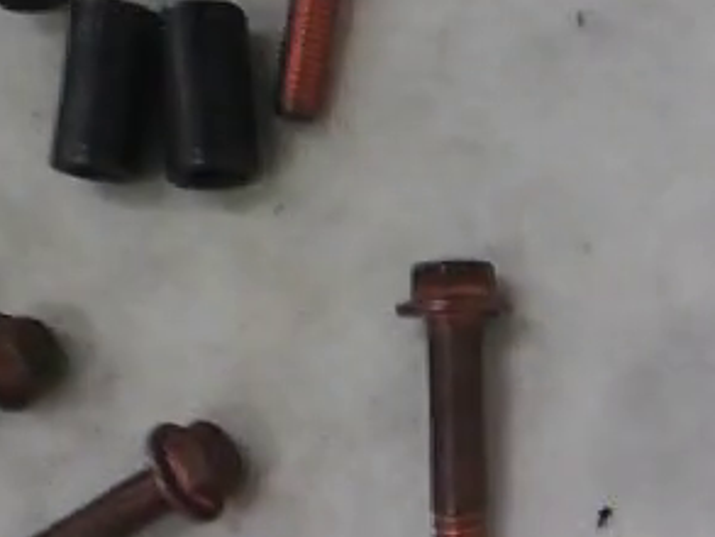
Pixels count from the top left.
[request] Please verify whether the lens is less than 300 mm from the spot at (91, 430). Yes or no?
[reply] Yes.
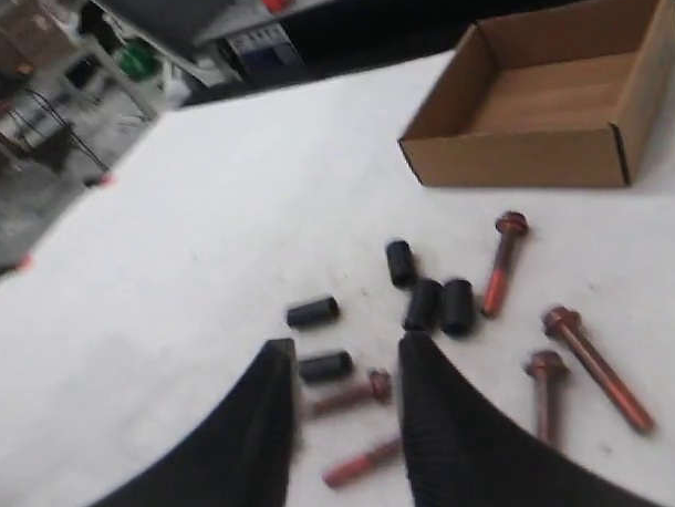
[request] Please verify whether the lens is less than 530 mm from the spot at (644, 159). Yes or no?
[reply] Yes.
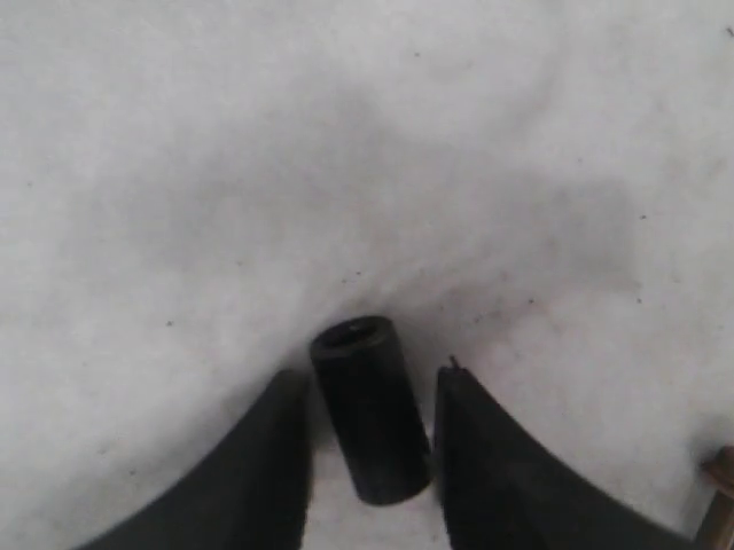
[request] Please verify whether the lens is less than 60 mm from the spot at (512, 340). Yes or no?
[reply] No.
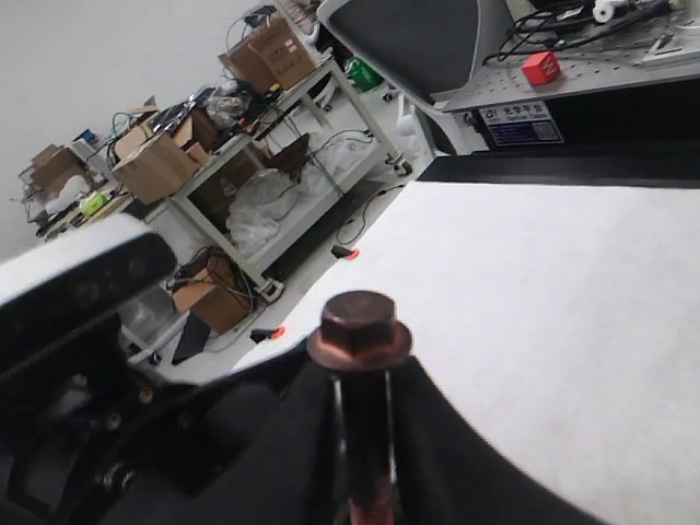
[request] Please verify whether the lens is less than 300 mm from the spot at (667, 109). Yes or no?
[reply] No.
